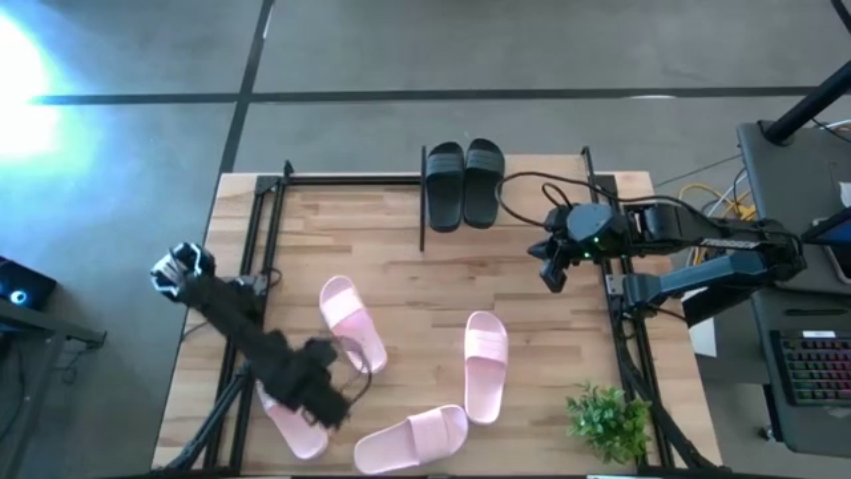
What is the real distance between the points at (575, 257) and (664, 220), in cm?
15.9
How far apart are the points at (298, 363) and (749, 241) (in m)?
0.70
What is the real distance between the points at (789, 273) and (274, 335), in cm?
89.1
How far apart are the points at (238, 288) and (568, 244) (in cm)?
67.9
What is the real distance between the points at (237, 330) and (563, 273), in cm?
53.3
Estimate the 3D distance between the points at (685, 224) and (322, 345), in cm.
64.0
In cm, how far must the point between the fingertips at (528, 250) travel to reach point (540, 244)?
3.4
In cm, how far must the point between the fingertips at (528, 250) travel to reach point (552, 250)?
7.6
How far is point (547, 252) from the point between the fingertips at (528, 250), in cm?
7.9
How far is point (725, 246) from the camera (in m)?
0.67
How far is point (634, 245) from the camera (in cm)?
64.2
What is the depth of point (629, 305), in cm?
91.4
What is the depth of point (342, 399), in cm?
67.2
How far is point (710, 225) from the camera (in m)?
0.65
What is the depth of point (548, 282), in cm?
73.4
